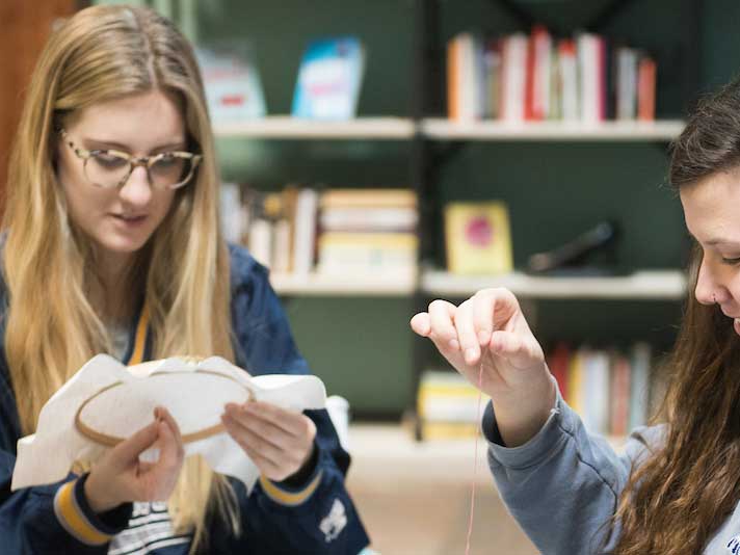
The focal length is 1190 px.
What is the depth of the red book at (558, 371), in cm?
394.9
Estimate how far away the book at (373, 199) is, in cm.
390.0
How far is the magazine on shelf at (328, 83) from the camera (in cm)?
388.7
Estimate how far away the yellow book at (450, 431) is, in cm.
394.3
